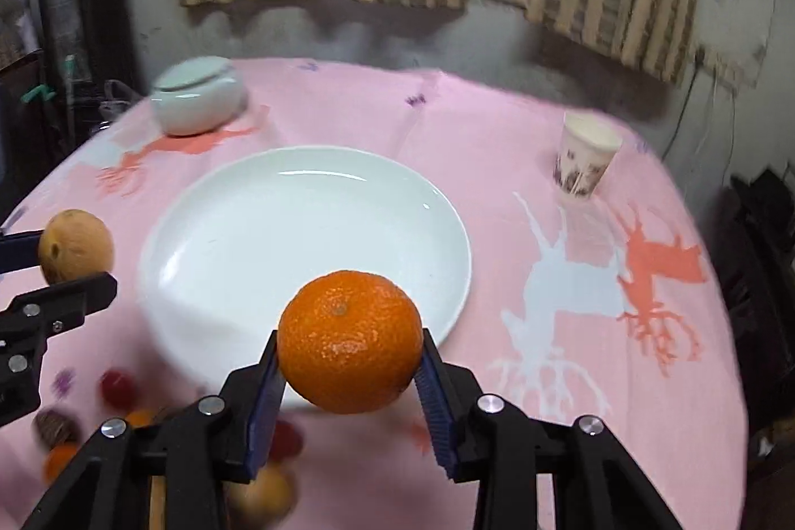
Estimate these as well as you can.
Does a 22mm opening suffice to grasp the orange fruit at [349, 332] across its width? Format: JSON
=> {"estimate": false}
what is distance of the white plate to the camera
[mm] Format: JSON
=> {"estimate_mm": 310}
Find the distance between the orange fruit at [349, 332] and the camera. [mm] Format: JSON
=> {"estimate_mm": 94}
